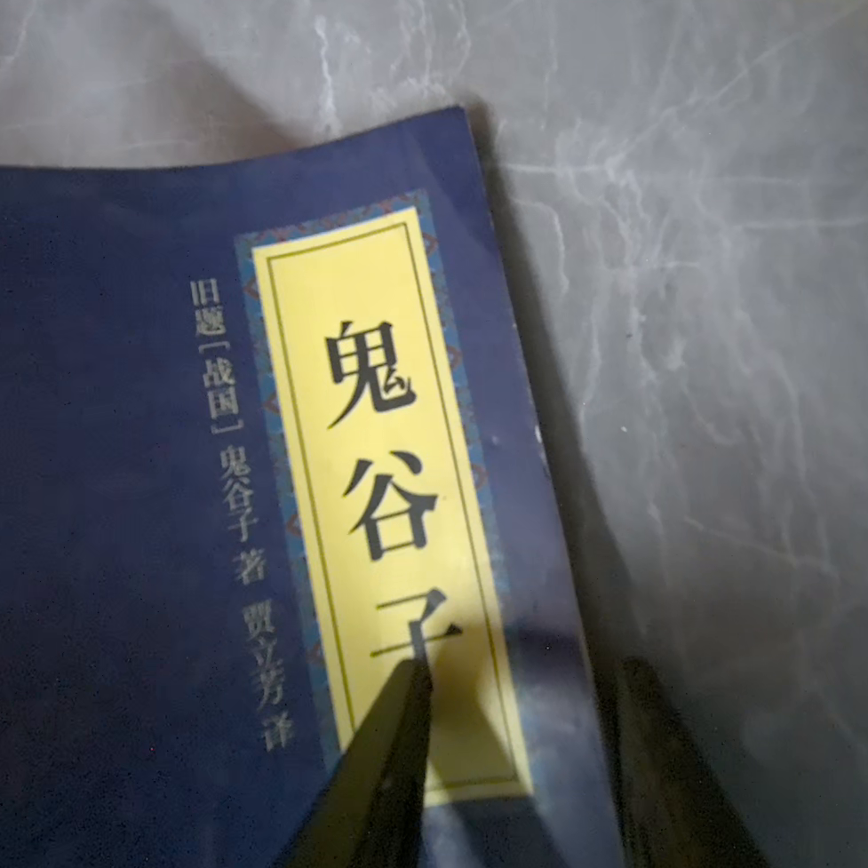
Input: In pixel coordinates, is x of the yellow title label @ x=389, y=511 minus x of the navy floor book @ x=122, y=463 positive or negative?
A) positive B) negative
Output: A
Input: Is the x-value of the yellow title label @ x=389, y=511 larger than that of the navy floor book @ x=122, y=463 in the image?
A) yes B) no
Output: A
